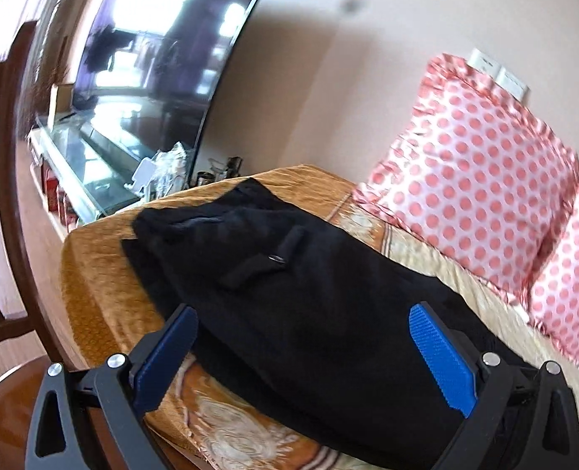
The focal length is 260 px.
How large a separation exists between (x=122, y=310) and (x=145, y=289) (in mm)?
24

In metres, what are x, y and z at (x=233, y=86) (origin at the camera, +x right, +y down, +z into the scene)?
(-0.188, -0.487, 0.735)

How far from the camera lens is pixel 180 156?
25.58 inches

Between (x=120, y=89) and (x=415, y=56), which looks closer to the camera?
(x=415, y=56)

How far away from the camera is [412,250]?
0.431 meters

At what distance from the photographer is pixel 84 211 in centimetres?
65.6

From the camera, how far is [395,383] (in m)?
0.164

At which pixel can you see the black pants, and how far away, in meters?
[305,296], 0.199 meters

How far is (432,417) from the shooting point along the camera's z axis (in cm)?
14.2

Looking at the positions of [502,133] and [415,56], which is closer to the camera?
[502,133]

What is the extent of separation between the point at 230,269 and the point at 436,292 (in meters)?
0.266

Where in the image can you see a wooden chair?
[9,170]

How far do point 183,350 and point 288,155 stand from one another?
699 mm

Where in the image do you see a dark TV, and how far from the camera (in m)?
(158, 65), 0.643 m

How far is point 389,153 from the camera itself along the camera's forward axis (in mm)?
559

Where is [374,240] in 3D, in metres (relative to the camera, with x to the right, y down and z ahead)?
(0.136, 0.009, 0.402)

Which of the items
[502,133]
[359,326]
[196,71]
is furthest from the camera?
[196,71]

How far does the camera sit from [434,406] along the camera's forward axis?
0.500 feet

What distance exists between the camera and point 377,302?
0.237 metres

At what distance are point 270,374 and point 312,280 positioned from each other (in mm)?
98
